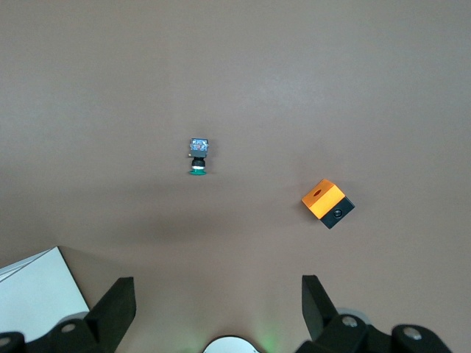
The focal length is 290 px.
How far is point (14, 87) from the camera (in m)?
0.616
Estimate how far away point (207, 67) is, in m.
0.607
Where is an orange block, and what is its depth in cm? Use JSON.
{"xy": [326, 195], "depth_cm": 57.8}
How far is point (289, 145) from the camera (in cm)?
63.5
